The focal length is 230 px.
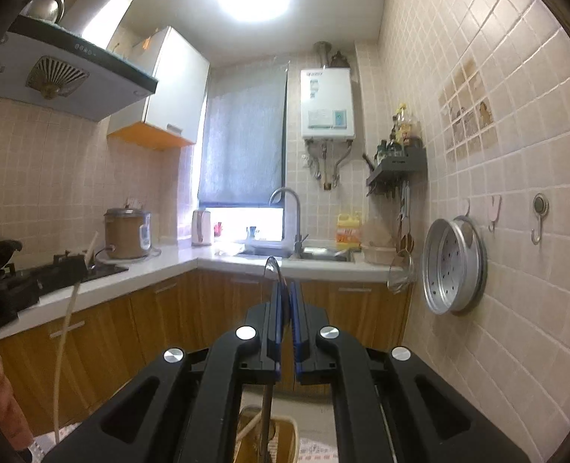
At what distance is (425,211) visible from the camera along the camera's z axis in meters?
0.786

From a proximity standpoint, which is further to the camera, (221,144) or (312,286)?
(221,144)

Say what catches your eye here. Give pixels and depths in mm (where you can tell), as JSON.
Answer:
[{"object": "beige utensil basket", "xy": [287, 427], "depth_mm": 158}, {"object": "metal spoon", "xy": [270, 274]}]

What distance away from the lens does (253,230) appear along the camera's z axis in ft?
5.454

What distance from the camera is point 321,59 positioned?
136.3cm

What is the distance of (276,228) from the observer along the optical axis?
64.67 inches

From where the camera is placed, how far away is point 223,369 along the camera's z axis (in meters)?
0.060

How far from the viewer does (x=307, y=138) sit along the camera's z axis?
1407mm

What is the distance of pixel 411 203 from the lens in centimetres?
83.1

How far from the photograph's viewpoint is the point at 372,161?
48.90 inches

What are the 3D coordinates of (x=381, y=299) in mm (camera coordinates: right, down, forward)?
(421, 296, 919)

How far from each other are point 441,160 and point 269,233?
124.4 cm

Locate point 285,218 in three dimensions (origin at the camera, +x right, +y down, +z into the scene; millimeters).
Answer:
(3, -86, 1579)

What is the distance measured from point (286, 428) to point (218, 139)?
181.9cm

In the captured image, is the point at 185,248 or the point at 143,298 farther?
the point at 185,248

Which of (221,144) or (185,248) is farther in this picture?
(221,144)

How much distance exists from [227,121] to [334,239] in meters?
1.198

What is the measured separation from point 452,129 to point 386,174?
14.86 inches
